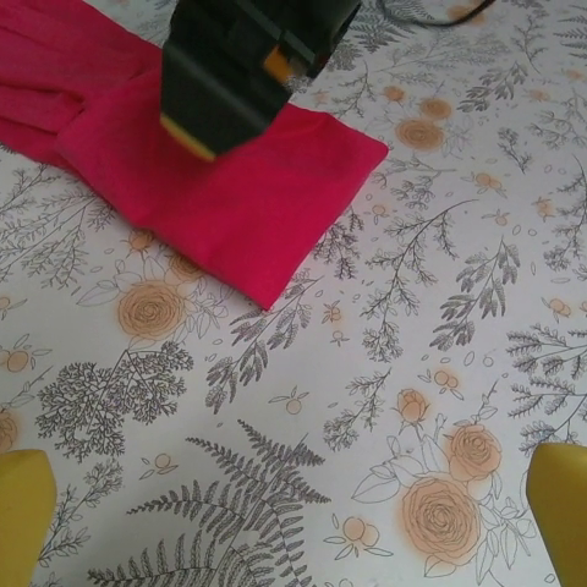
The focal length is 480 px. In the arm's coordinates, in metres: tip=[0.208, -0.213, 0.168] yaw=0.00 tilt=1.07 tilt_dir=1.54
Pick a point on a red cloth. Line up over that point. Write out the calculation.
Red cloth: at (49, 76)
Spot straight below the gripper: (272, 560)
Gap right in the image ≈ -0.174 m
Gap up in the image ≈ 0.323 m
Image right, in the arm's axes = (cos(yaw), sin(yaw)) = (cos(0.00), sin(0.00)) = (1.000, 0.000)
Image up, in the arm's axes = (-sin(yaw), cos(yaw)) = (0.000, 1.000)
Move = gap right × image right + gap up × image up = -0.174 × (1.000, 0.000) + 0.323 × (0.000, 1.000) = (-0.174, 0.323) m
Target = tip + move = (0.208, -0.213) + (-0.174, 0.323) = (0.034, 0.110) m
Length of the move = √((-0.174)² + 0.323²) = 0.367 m
Already lined up (within 0.02 m)? 0.367 ≥ 0.02, so no
